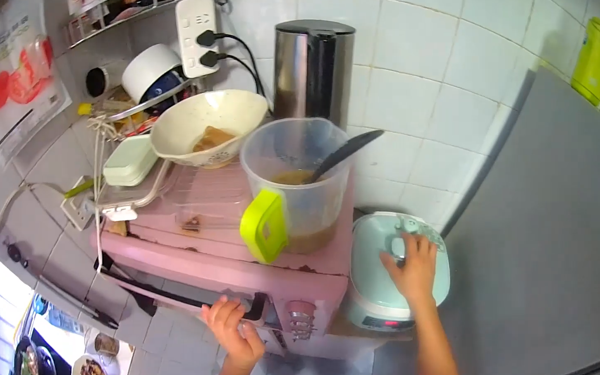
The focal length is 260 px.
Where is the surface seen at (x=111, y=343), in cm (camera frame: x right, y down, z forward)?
(-60.1, 44.8, 51.0)

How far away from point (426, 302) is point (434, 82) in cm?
44.4

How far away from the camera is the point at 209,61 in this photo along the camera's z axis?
429 millimetres

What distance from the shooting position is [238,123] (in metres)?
0.45

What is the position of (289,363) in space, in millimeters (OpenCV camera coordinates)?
(-71, 921, 1112)

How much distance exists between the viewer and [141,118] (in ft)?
1.51

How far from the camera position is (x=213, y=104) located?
435 millimetres

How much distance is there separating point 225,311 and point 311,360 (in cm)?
110.9

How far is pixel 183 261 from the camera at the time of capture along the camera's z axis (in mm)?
373

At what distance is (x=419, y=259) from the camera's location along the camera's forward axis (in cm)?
43.2

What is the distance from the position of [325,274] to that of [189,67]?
0.45 m

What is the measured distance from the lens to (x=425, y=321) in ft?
1.17

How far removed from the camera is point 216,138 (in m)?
0.43

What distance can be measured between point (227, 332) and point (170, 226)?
20.6cm

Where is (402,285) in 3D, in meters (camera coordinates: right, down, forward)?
(0.187, 0.176, 0.412)

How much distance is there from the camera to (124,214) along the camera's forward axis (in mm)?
333
